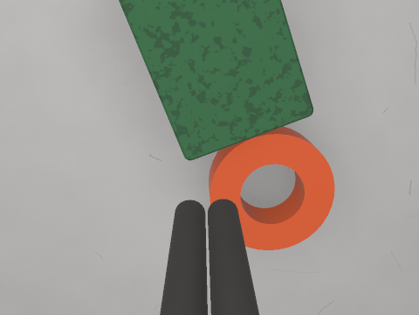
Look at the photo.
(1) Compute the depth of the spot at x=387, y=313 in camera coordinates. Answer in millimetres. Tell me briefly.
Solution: About 251 millimeters from the camera.
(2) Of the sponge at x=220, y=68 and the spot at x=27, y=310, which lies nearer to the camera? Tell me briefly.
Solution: The sponge at x=220, y=68 is closer.
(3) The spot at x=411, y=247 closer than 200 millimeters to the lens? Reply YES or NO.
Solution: NO
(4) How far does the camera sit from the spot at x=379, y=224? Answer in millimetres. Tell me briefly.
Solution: The camera is 231 millimeters from the spot at x=379, y=224.
